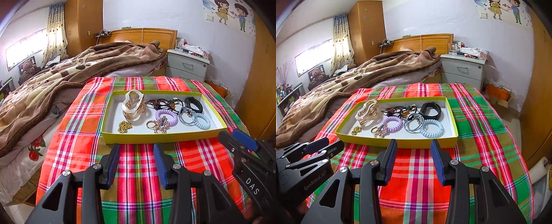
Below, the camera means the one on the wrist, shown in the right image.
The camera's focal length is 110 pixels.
| the spot at (349, 118) to the plaid cloth at (474, 110) straight line | 0.368 m |
| measured depth of the spot at (368, 197) | 0.042 m |
| the plaid cloth at (474, 110) z-depth | 0.277 m |
| camera-to-spot at (372, 167) distance | 0.069 m |
| the spot at (434, 76) observed depth | 0.925 m |
